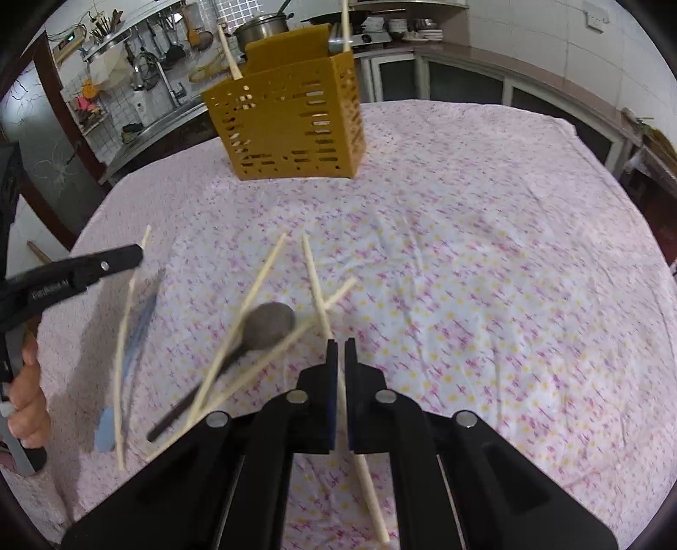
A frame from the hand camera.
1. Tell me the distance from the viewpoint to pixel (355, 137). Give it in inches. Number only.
9.7
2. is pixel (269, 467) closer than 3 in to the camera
Yes.
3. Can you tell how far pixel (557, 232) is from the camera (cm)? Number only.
17.3
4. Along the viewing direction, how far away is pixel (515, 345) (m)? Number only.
0.136
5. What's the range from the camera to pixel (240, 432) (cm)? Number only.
6.7
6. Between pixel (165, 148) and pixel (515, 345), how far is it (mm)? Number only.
1165
